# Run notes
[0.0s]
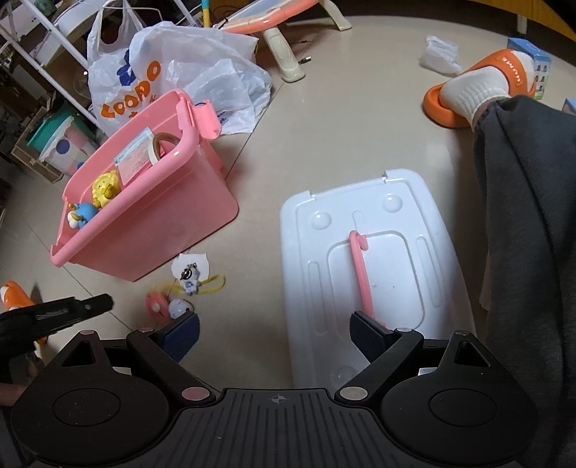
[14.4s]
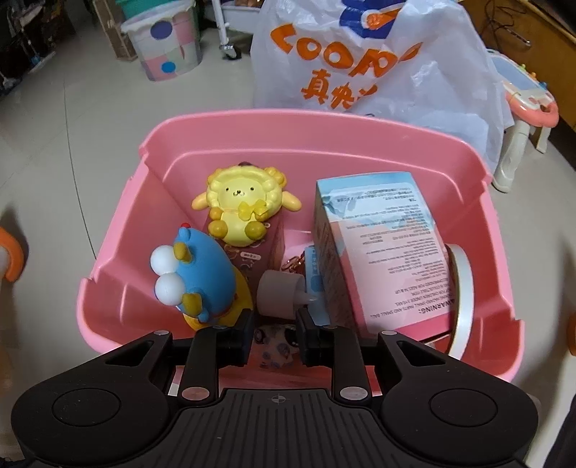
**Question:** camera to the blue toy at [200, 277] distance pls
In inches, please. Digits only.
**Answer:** 5.4

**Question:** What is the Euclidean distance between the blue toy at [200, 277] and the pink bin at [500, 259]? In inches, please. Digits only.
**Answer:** 7.4

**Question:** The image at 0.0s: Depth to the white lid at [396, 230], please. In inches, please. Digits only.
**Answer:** 11.1

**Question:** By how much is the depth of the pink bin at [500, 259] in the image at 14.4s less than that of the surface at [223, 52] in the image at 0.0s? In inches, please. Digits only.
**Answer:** 10.2

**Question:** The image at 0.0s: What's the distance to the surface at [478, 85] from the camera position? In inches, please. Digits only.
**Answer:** 9.1

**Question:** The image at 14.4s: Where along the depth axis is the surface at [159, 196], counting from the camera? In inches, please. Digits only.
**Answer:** 7.8

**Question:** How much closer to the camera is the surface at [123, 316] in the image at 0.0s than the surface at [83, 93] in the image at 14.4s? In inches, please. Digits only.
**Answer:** 7.4

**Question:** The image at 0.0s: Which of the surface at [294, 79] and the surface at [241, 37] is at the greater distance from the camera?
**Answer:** surface at [294, 79]

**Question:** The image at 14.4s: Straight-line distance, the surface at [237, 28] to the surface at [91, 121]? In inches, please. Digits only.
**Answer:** 16.2

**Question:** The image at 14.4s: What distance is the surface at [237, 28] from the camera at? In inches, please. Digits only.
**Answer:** 17.4

